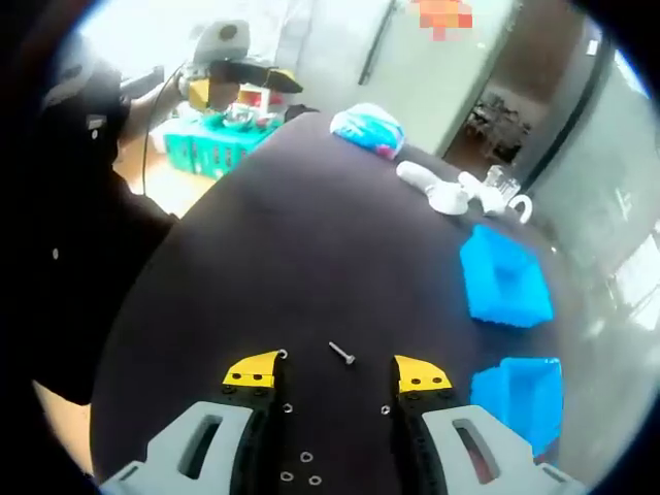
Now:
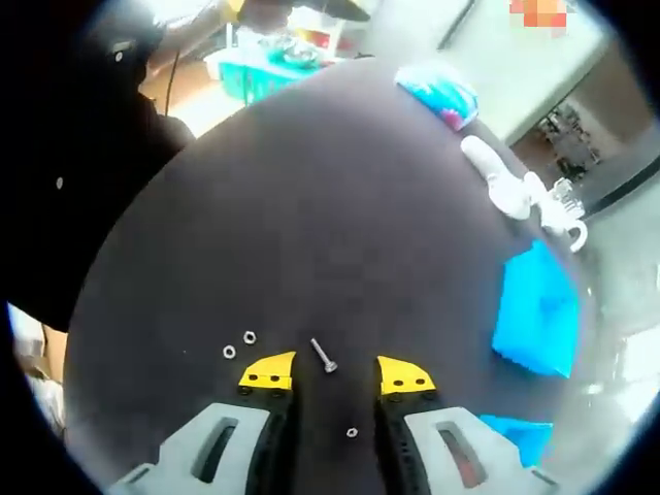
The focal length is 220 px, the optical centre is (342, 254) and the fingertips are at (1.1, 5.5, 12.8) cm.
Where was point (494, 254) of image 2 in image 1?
[446, 247]
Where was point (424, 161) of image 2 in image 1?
[370, 193]
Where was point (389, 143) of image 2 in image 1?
[339, 187]
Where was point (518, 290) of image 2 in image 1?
[475, 266]
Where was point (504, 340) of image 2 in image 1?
[480, 309]
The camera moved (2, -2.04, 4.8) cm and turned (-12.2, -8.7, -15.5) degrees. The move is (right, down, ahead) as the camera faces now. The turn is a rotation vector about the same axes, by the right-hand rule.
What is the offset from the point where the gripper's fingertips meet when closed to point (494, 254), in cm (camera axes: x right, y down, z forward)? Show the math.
Match in image 1: (446, 247)
Lens distortion: too large to triangulate
Depth by eye ~ 20.5 cm
Right of the camera ~ 17.2 cm
Down from the camera ~ -0.1 cm
From the fingertips = (right, down, depth) - fingertips = (17.2, -0.1, 20.5) - (1.1, 5.5, 12.8) = (16.1, -5.6, 7.7) cm
If I closed now, would that point be between the fingertips? no
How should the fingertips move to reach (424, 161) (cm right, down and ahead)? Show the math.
Match in image 1: (370, 193)
Lens distortion: too large to triangulate
Depth by eye ~ 21.8 cm
Right of the camera ~ 9.2 cm
Down from the camera ~ -10.5 cm
From the fingertips = (right, down, depth) - fingertips = (9.2, -10.5, 21.8) - (1.1, 5.5, 12.8) = (8.1, -16.0, 9.0) cm
If I closed now, would that point be between the fingertips? no
